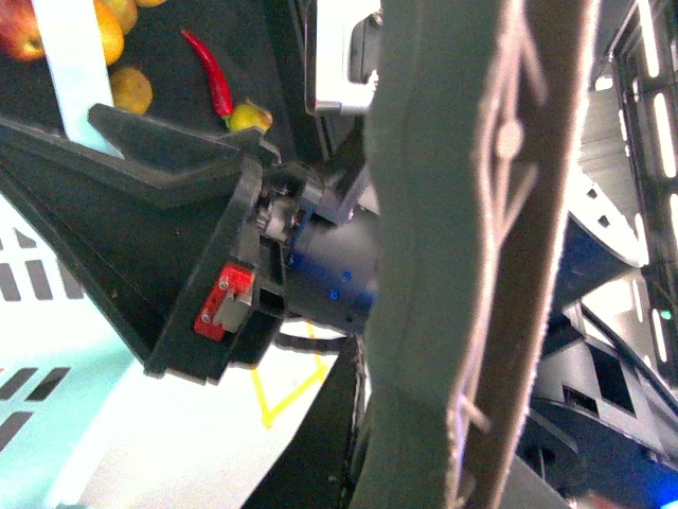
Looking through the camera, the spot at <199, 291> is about 10.4 cm away.
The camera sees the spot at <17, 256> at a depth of 25.7 cm.
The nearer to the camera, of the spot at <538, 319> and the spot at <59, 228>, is the spot at <538, 319>.
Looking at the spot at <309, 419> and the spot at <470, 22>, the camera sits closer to the spot at <470, 22>.
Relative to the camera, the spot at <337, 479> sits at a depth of 6.3 cm.
